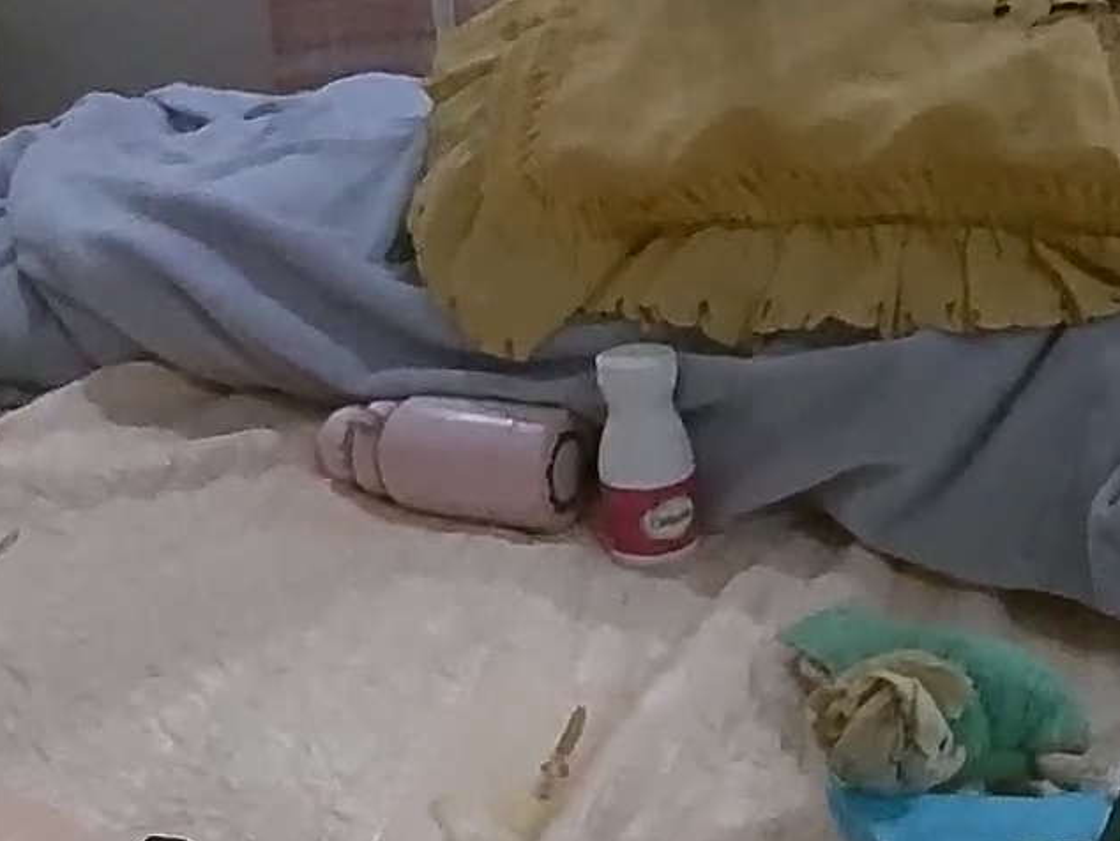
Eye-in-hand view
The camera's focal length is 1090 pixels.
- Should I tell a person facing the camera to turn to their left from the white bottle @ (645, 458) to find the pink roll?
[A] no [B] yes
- A
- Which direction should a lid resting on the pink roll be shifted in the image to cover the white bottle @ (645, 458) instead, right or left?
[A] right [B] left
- A
